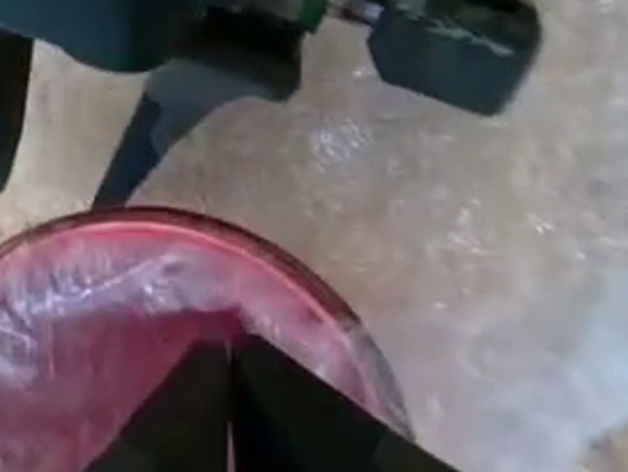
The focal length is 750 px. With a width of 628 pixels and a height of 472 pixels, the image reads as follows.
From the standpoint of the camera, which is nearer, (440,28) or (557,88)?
(440,28)

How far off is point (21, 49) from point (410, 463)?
0.14 meters

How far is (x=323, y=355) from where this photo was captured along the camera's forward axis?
111 mm

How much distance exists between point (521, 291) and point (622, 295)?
0.99 inches

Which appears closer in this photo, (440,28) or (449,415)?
(440,28)

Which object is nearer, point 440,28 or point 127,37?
point 127,37

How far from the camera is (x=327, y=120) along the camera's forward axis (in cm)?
22.2

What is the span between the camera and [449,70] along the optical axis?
149 millimetres

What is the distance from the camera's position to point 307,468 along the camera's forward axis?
0.07 m

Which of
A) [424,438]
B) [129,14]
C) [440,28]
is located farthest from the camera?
[424,438]

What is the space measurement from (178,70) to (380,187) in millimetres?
81

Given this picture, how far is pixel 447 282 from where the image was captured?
0.712ft

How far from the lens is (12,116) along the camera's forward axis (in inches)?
7.03

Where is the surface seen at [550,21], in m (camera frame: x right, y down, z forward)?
(0.064, -0.059, 0.224)

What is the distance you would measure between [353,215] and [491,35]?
0.08m

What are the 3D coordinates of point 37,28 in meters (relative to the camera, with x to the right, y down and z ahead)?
(-0.037, -0.028, 0.096)

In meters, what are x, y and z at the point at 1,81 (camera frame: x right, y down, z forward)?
(-0.074, -0.037, 0.168)

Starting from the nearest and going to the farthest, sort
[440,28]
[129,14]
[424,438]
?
[129,14]
[440,28]
[424,438]

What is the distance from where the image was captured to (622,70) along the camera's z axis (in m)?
0.22

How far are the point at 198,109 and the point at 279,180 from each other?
2.10 inches

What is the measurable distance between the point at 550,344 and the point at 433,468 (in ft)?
0.50

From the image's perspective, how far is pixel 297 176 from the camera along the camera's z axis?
221 mm

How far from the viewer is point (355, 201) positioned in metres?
0.22
